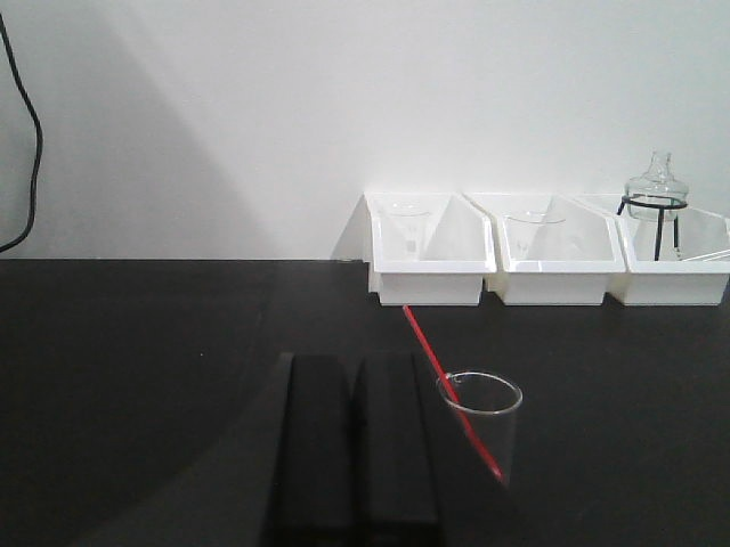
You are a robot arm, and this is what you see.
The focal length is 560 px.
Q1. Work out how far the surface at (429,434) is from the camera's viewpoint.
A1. 8.8 centimeters or so.

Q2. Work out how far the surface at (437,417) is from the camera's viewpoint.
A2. 9.3 centimeters or so.

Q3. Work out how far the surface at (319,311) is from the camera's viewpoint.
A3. 70.3 centimeters or so.

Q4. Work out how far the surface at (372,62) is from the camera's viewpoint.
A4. 84.0 centimeters or so.

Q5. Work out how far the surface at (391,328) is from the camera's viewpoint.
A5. 66.0 centimeters or so.

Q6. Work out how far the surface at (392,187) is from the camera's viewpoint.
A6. 89.6 centimeters or so.

